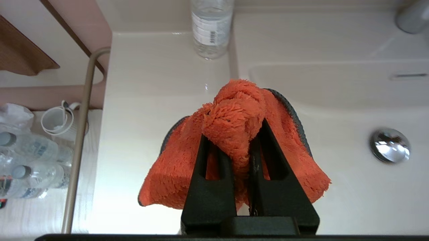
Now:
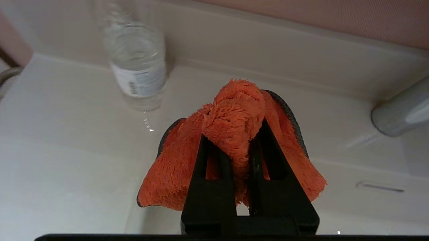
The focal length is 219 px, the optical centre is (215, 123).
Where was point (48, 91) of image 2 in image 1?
[133, 57]
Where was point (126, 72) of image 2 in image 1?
[208, 22]
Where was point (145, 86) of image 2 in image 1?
[222, 34]
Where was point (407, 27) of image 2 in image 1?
out of view
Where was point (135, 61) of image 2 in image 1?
[218, 11]
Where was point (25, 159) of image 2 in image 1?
[140, 109]
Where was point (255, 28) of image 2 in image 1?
out of view
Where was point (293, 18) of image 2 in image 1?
out of view
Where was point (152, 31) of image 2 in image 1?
out of view
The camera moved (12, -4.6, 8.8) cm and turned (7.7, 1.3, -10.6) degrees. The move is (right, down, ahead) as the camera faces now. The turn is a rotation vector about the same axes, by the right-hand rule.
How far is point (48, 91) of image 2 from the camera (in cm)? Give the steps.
Same point in image 1: (133, 57)
Lens distortion: small
Without the rotation = (133, 57) rotated by (-7.7, -1.3, 10.6) degrees = (141, 74)
Disparity in x = 141 − 48 = 93 px
Pixels from centre = 141 − 215 = -74 px
Depth = (focal length × move right − pixels from centre × move ahead) / disparity = (219 × 12 − (-74) × 8.8) / 93 = (2628 − (-651.2)) / 93 = 3279.2 / 93 = 35.3 cm
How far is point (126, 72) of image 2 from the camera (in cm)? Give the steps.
Same point in image 1: (208, 22)
Lens distortion: small
Without the rotation = (208, 22) rotated by (-7.7, -1.3, 10.6) degrees = (219, 56)
Disparity in x = 219 − 126 = 93 px
Pixels from centre = 219 − 215 = 4 px
Depth = (focal length × move right − pixels from centre × move ahead) / disparity = (219 × 12 − 4 × 8.8) / 93 = (2628 − 35.2) / 93 = 2592.8 / 93 = 27.9 cm
